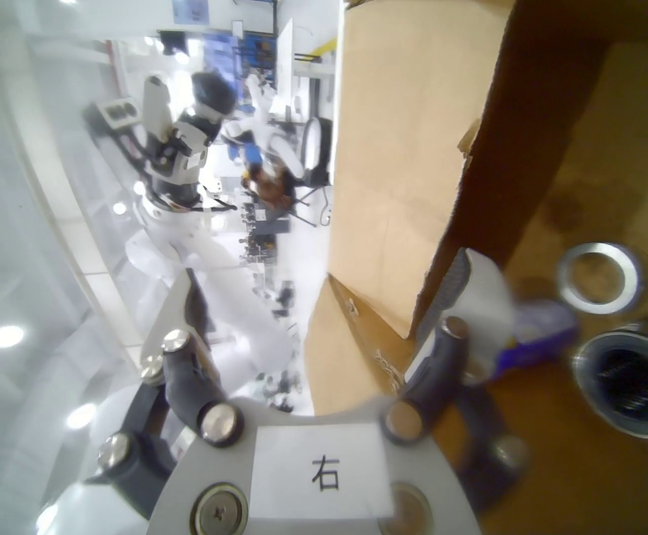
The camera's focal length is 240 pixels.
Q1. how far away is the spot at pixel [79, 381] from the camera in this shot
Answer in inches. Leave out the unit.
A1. 182.8

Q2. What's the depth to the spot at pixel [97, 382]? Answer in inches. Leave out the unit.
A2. 202.8

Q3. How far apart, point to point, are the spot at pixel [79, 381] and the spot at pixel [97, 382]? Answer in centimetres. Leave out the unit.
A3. 56.5

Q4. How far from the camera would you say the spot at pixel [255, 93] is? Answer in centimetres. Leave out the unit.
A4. 202.9

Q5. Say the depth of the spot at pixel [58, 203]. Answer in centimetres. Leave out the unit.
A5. 406.2

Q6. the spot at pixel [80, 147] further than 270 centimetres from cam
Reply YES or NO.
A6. YES

